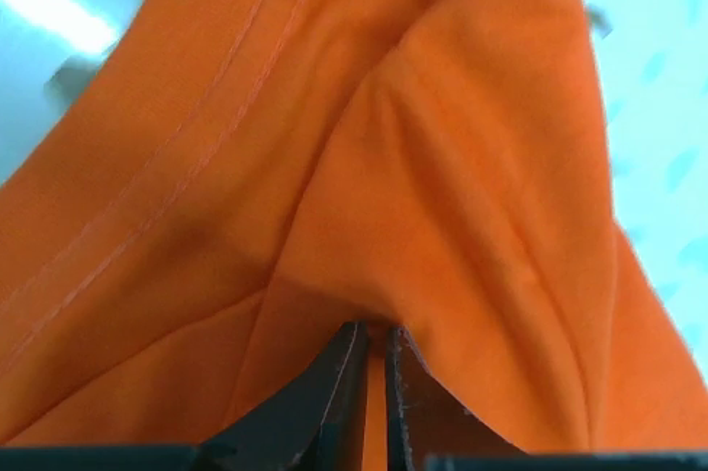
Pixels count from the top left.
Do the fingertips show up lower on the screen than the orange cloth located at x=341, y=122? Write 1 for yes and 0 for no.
1.
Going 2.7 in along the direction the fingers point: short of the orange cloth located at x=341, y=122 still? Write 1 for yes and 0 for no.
0
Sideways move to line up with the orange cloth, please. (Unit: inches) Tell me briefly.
0.4 in left.
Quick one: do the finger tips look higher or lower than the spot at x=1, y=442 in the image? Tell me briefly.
The finger tips are higher in the image.
